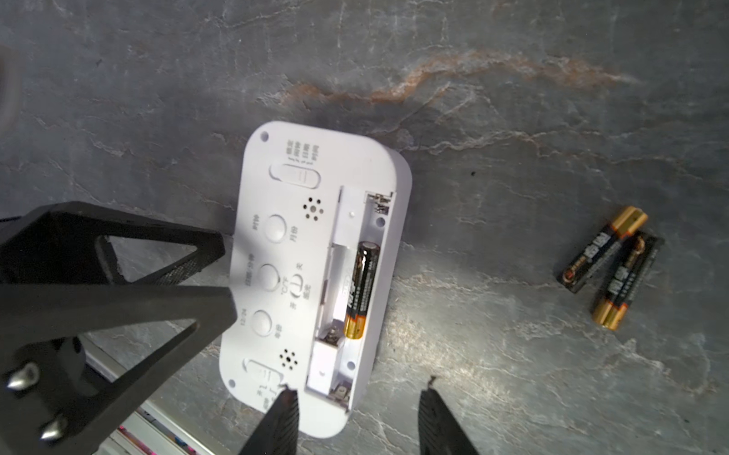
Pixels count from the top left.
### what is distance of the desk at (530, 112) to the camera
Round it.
~15 cm

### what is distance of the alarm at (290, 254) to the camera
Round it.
~14 cm

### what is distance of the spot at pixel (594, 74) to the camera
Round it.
~14 cm

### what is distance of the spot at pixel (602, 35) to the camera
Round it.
~14 cm

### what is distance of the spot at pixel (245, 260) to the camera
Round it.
~15 cm

